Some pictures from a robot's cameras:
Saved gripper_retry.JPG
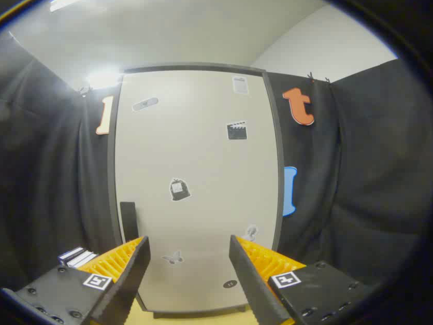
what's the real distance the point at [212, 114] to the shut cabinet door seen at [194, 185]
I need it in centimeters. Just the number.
17.1

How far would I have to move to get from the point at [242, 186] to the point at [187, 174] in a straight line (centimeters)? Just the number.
11.3

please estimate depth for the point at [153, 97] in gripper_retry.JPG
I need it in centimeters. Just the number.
32.5

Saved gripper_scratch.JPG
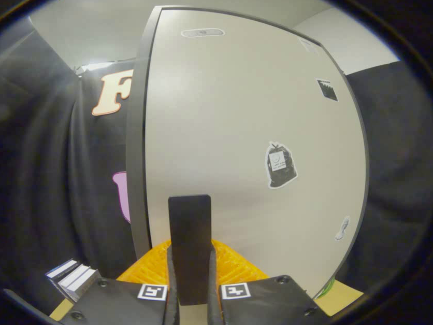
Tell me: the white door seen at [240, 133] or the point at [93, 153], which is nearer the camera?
white door seen at [240, 133]

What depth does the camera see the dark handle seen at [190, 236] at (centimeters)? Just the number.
11.3

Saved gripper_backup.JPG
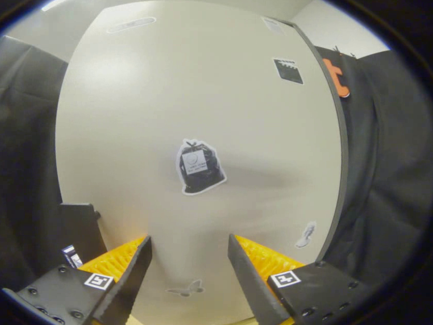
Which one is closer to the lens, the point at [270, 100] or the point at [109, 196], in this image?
point at [109, 196]

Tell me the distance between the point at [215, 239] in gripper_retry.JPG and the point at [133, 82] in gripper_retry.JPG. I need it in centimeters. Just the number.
44.1

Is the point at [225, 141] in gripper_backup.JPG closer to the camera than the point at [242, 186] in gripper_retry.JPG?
Yes.

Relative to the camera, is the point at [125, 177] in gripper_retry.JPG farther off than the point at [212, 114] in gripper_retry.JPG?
No.

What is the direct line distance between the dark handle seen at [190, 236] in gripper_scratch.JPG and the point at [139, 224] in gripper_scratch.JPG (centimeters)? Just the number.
6.0

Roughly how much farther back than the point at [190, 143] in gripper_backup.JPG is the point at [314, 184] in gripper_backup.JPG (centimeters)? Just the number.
3.5

